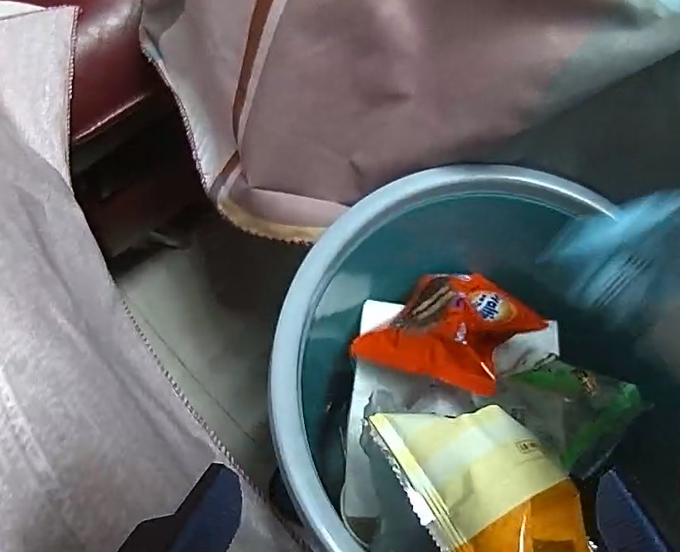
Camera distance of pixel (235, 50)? 224 millimeters
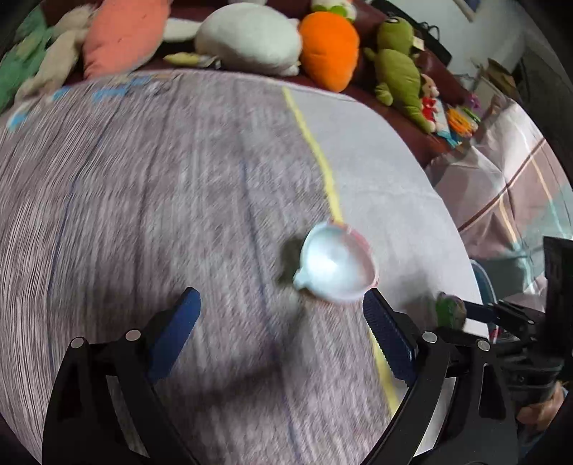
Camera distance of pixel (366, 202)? 224 millimeters
